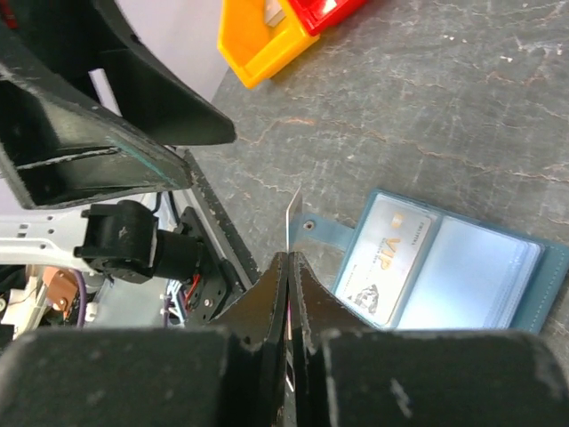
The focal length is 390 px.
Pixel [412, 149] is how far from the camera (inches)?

approx. 12.6 inches

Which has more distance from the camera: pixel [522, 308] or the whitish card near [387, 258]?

the whitish card near [387, 258]

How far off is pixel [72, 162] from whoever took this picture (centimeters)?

approx. 19.0 centimeters

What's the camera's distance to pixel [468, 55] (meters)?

approx. 0.301 meters

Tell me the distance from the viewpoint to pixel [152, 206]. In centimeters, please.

approx. 70.9 centimeters

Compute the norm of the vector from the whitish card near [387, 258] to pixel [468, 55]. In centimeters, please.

approx. 17.4 centimeters

